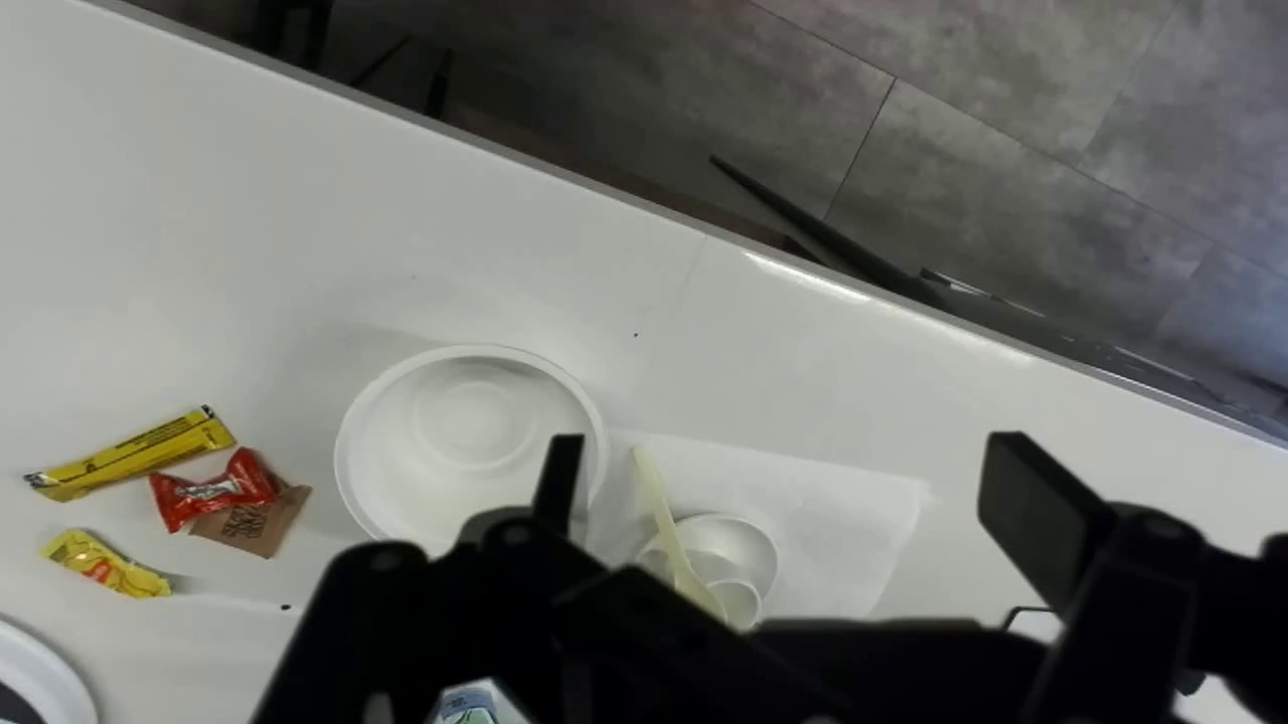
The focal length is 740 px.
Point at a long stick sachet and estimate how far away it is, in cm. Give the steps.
Pixel: (131, 457)
Edge pixels: (34, 488), (223, 424)
Span in the image = √((223 - 34)² + (488 - 424)²) = 200 px
Physical span ≈ 11.1 cm
Distance = focal length × physical span / span in the image = 740 × 11.1 / 200 = 41.1 cm
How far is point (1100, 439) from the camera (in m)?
0.601
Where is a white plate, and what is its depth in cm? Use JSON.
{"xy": [474, 422], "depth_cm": 47.8}
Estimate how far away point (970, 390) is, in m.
0.548
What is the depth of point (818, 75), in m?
1.280
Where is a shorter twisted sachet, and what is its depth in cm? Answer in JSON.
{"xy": [106, 564], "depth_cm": 45.9}
